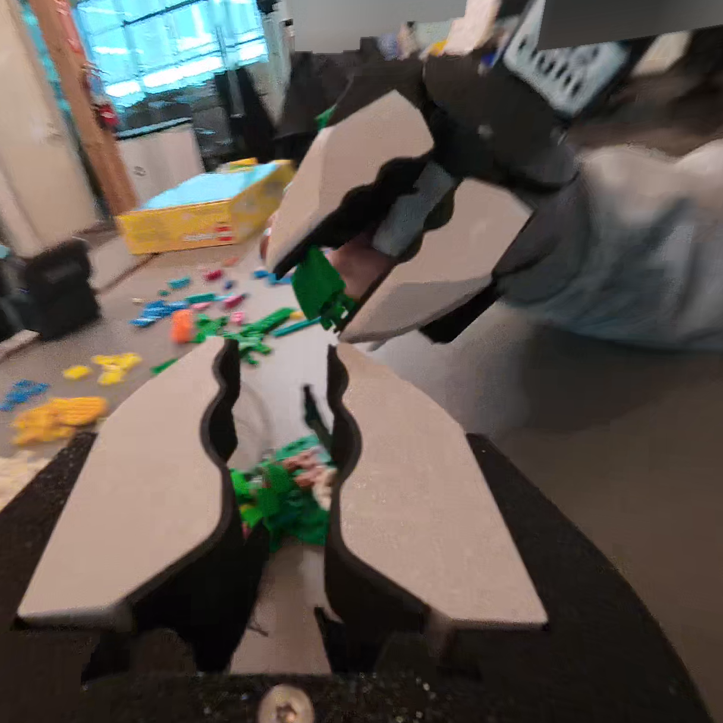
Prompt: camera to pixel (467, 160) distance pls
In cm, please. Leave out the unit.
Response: 19.7

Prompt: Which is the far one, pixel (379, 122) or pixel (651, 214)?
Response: pixel (651, 214)

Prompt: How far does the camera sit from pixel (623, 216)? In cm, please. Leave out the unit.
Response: 26.9

